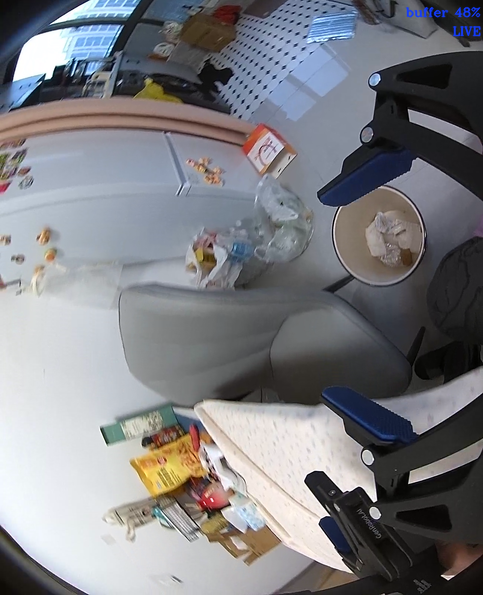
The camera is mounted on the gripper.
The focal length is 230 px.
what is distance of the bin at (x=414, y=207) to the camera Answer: 0.377 meters, roughly.
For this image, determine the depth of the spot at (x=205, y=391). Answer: It's about 0.678 meters away.
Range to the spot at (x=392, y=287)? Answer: Close to 0.810 meters.
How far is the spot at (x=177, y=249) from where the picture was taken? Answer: Roughly 1.166 meters from the viewpoint.
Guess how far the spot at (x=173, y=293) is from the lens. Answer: 0.406 meters or so.
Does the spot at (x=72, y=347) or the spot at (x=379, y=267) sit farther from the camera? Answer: The spot at (x=72, y=347) sits farther back.
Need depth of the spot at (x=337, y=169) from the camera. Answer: Maybe 0.871 meters.
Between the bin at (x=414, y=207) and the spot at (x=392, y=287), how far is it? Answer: Best guess: 0.507 meters.
